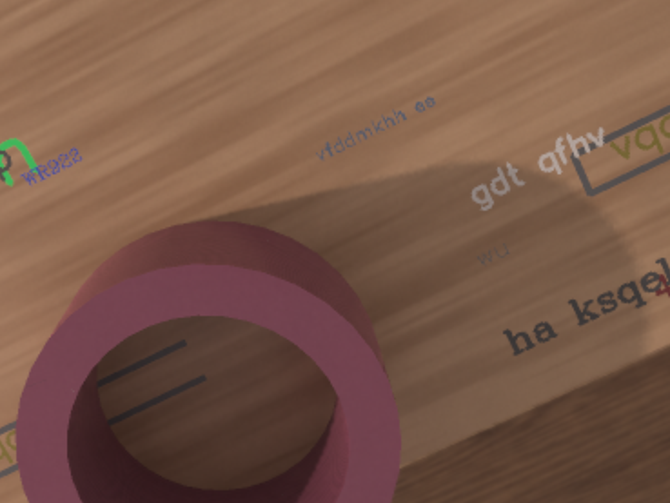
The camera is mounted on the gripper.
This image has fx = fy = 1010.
Operator: What depth does the camera see pixel (534, 218) at, in centimetres?
Robot: 30.8 centimetres
Operator: What depth does the camera see pixel (373, 126) at, in centimetres?
Robot: 29.7 centimetres
Operator: What depth does the camera see pixel (380, 246) at, in centimetres?
Robot: 30.7 centimetres
Operator: What depth does the camera see pixel (549, 342) at, in centimetres?
Robot: 31.8 centimetres
Operator: What depth does the camera see pixel (197, 187) at, in centimetres?
Robot: 29.9 centimetres
Operator: What depth does the camera see pixel (576, 409) at, in centimetres?
Robot: 129.9 centimetres
